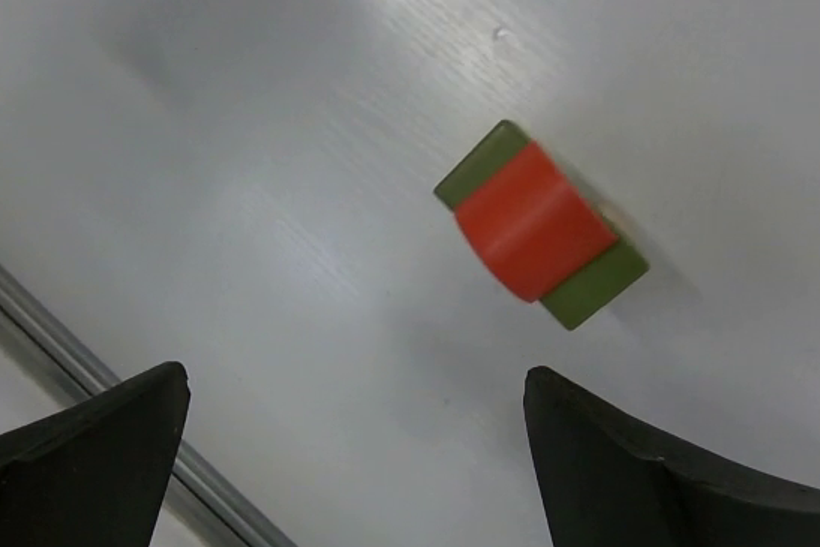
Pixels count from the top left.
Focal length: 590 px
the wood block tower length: 5.9 cm.
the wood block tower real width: 3.1 cm.
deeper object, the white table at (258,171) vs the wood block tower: The white table.
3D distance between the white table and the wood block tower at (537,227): 17.4 cm.
